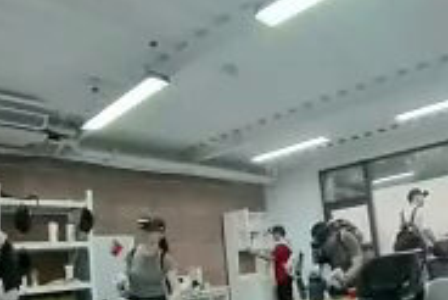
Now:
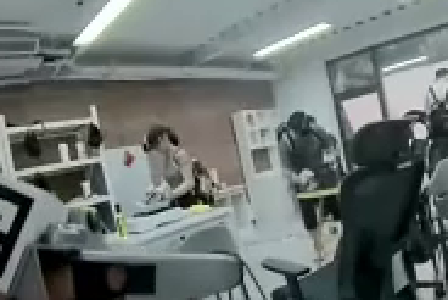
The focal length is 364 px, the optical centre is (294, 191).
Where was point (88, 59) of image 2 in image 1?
[92, 143]
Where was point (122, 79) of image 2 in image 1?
[122, 167]
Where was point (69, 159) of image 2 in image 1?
[56, 240]
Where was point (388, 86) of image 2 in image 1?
[376, 198]
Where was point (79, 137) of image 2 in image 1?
[70, 219]
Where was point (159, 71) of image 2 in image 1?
[158, 165]
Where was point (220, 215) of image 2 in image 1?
out of view
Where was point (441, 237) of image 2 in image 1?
out of view
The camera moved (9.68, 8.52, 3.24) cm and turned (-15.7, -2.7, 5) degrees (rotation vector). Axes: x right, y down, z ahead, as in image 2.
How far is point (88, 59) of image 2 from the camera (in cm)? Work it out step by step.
Match in image 1: (92, 143)
Lens distortion: too large to triangulate
Estimated depth ≈ 402.2 cm
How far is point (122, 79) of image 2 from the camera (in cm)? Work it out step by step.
Match in image 1: (122, 167)
Lens distortion: too large to triangulate
Estimated depth ≈ 426.7 cm
